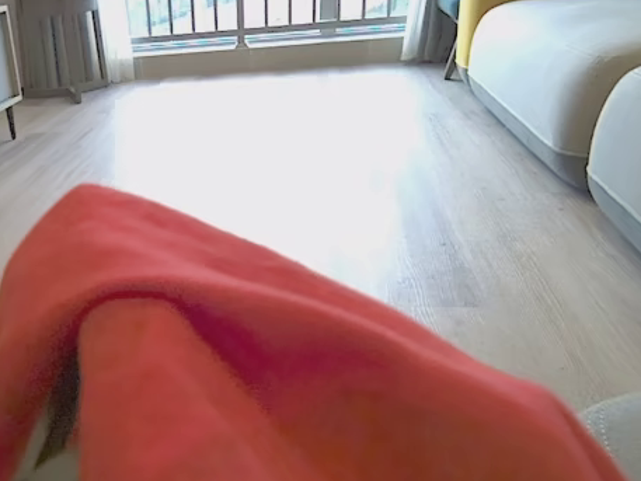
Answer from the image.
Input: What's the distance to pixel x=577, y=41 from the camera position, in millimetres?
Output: 1831mm
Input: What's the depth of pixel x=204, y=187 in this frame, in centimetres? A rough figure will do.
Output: 200cm
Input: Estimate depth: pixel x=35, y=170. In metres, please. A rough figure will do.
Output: 2.23m
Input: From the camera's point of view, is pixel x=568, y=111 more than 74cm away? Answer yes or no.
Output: yes
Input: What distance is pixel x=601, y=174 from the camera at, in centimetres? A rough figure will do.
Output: 160cm
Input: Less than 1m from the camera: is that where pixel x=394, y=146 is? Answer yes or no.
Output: no
